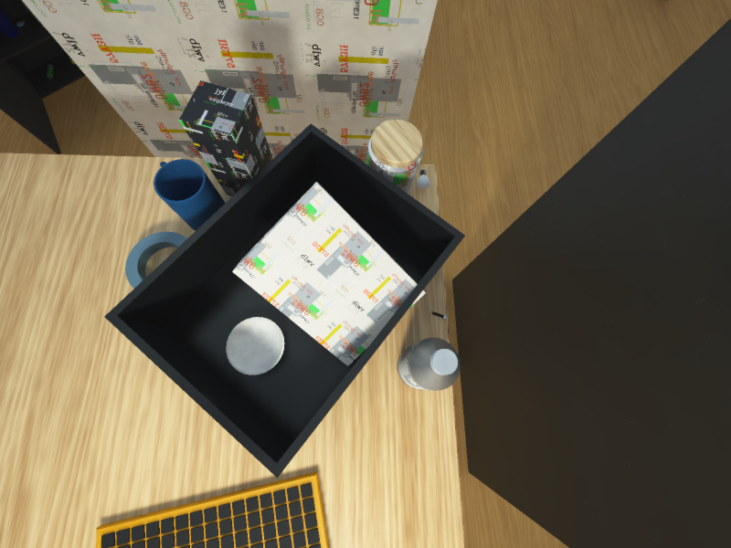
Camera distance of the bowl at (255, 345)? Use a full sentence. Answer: The distance from the camera to the bowl at (255, 345) is 55.6 cm.
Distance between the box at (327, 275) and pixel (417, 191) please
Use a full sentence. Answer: As the crow flies, the box at (327, 275) to pixel (417, 191) is 29.6 cm.
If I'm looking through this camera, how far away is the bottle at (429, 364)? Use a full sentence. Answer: Seen from the camera, the bottle at (429, 364) lies at a depth of 42.7 cm.
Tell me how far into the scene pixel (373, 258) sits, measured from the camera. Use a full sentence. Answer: Seen from the camera, pixel (373, 258) lies at a depth of 46.6 cm.
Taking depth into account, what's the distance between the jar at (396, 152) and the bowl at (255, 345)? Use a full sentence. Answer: The straight-line distance between the jar at (396, 152) and the bowl at (255, 345) is 37.5 cm.
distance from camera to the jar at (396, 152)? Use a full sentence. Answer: The camera is separated from the jar at (396, 152) by 52.6 cm.
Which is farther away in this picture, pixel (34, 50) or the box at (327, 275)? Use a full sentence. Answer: Comparing pixel (34, 50) with the box at (327, 275), the object at greater depth is pixel (34, 50).
